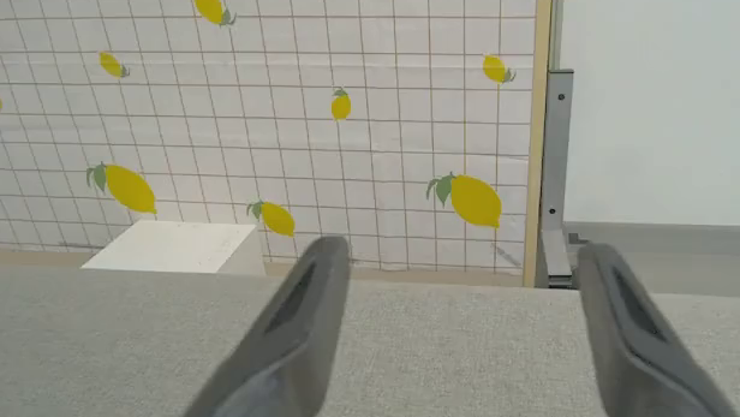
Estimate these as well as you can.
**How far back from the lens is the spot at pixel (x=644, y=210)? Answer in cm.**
Approximately 105.8 cm.

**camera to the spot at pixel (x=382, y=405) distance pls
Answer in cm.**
Approximately 32.7 cm.

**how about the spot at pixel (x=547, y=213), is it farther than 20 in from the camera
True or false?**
True.

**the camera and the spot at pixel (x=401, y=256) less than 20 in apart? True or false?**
False.

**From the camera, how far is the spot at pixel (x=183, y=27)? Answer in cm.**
Approximately 91.7 cm.

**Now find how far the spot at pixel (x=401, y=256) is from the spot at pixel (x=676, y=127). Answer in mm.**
Approximately 531 mm.

